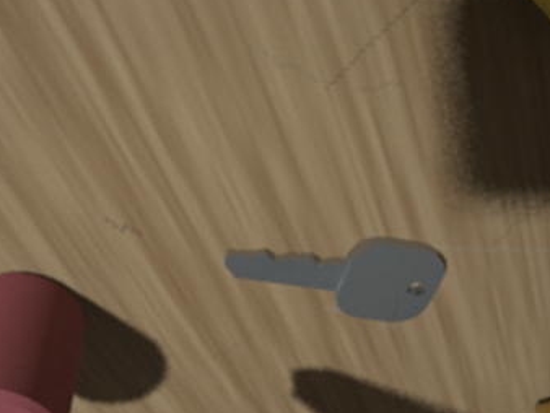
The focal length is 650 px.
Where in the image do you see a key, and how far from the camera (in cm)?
(355, 277), 14.3 cm

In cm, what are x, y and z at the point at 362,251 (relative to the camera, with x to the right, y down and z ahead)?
(1.8, 0.9, 13.9)

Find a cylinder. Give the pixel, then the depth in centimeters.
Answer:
[2, 381], 11.2 centimeters

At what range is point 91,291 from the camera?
0.464 ft

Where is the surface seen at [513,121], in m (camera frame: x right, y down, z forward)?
(0.044, -0.016, 0.128)

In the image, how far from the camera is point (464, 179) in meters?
0.135

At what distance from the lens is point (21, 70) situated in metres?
0.110

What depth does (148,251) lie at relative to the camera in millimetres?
136

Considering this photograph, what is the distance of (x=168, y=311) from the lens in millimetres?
147

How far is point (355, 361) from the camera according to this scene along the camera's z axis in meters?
0.163

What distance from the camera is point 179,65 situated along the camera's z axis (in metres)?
0.113

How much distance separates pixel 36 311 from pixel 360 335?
7.5 cm

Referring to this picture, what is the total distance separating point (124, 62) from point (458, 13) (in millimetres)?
58

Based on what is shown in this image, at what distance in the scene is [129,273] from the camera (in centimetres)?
14.0
